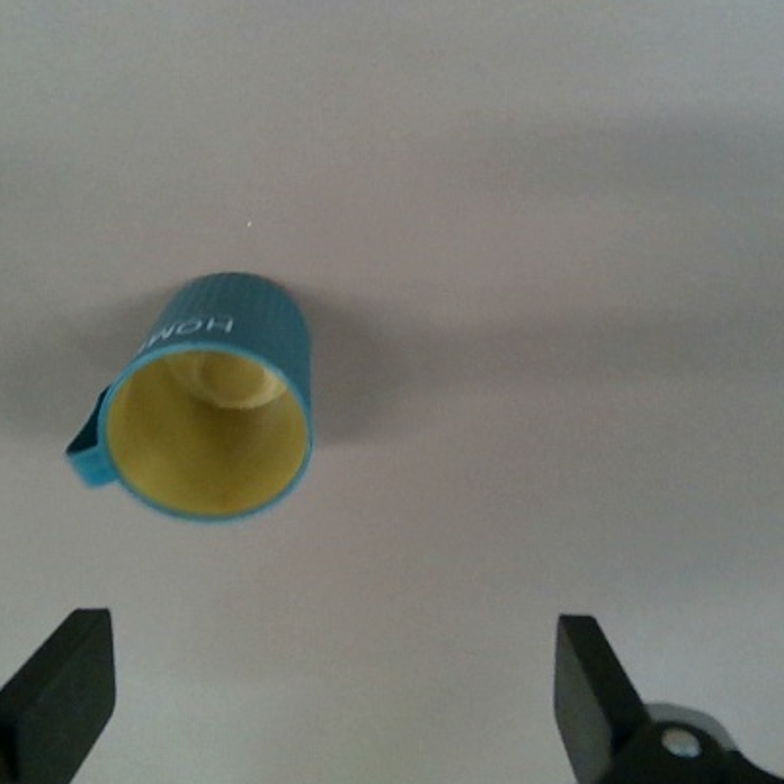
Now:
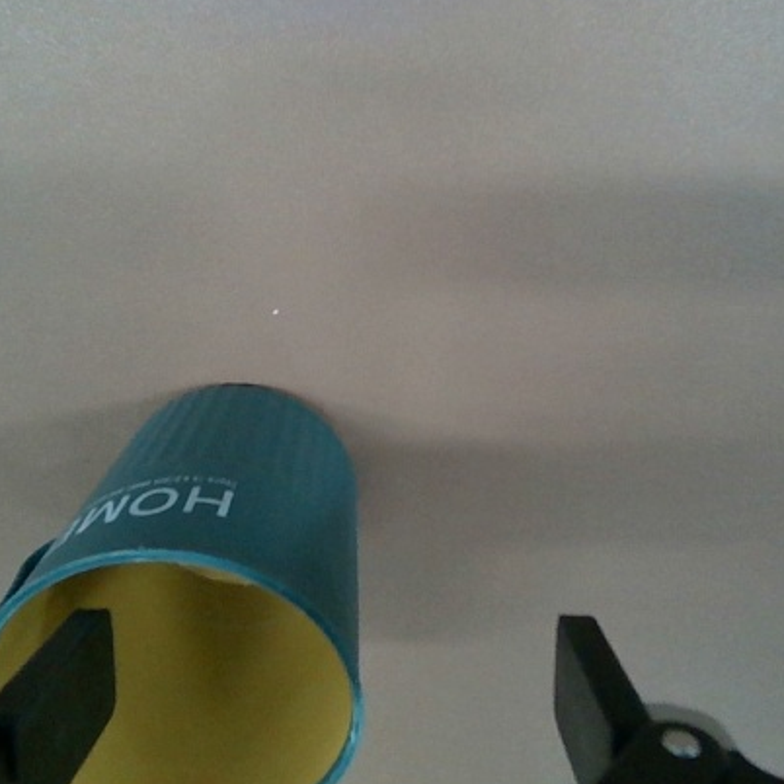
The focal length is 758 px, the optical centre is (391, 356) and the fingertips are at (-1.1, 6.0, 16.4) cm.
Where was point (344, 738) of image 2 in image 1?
[301, 454]
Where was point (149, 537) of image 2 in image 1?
[191, 339]
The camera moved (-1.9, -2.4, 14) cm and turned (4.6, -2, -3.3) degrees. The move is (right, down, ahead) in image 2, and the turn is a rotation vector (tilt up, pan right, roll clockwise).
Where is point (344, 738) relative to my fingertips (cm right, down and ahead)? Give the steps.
Same point in image 1: (301, 454)
Lens distortion: small
Corrected for the turn = (301, 454) rotated by (-4.6, 2, 3.3) degrees = (319, 511)
Parallax in y = 511 - 738 = -227 px
Pixels from centre = 511 - 356 = 155 px
Depth = (focal length * move down - pixels from centre * move ahead) / parallax = (758 * (-2.4) - 155 * 14) / (-227) = (-1819.2 - 2170) / (-227) = -3989.2 / (-227) = 17.6 cm
Right of the camera = (x - centre x) * depth / focal length = (344 - 391) * 17.6 / 758 = -1.1 cm
Down from the camera = (y - centre y) * depth / focal length = (738 - 356) * 17.6 / 758 = 8.9 cm
Offset = (right, down, depth) - fingertips = (-1.1, 8.9, 17.6) - (-1.1, 6.0, 16.4) = (0.0, 2.9, 1.2) cm
Would closing now pinch that exact spot? no
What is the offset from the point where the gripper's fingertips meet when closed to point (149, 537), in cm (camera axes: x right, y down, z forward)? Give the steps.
Same point in image 1: (191, 339)
Lens distortion: small
Corrected for the turn = (191, 339) rotated by (-4.6, 2, 3.3) degrees = (218, 389)
Parallax in y = 389 - 537 = -148 px
Pixels from centre = 389 - 356 = 33 px
Depth = (focal length * move down - pixels from centre * move ahead) / parallax = (758 * (-2.4) - 33 * 14) / (-148) = (-1819.2 - 462) / (-148) = -2281.2 / (-148) = 15.4 cm
Right of the camera = (x - centre x) * depth / focal length = (149 - 391) * 15.4 / 758 = -4.9 cm
Down from the camera = (y - centre y) * depth / focal length = (537 - 356) * 15.4 / 758 = 3.7 cm
Offset = (right, down, depth) - fingertips = (-4.9, 3.7, 15.4) - (-1.1, 6.0, 16.4) = (-3.8, -2.3, -1.0) cm
Would closing now pinch that exact spot? no
